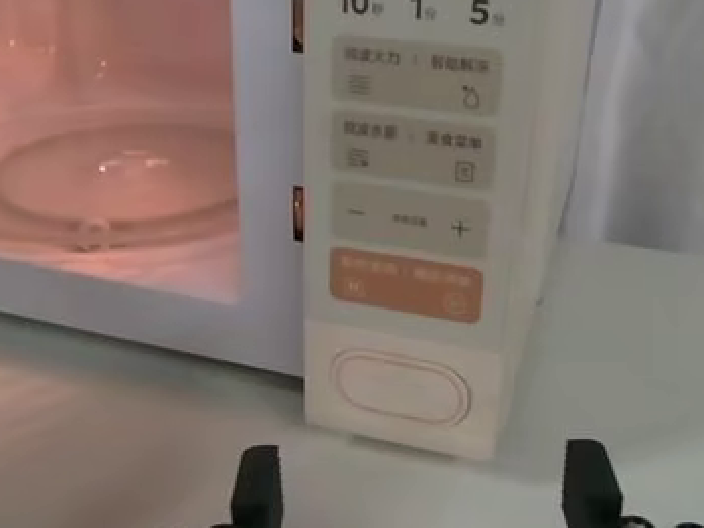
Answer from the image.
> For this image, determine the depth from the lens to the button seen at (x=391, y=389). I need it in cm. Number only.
32.1
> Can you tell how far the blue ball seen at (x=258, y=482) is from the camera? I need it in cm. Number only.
Not in view
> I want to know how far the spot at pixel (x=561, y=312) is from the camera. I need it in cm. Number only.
45.3
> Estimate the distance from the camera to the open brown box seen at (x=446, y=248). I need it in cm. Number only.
Open brown box not found
